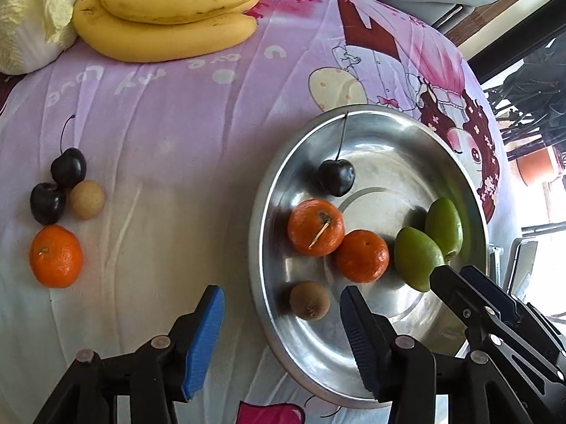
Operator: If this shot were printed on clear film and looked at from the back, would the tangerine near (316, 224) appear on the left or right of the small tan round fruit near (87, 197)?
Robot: left
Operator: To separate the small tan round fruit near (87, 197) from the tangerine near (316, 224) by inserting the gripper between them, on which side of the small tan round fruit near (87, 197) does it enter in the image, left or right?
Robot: right
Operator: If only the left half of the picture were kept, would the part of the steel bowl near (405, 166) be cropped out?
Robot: yes
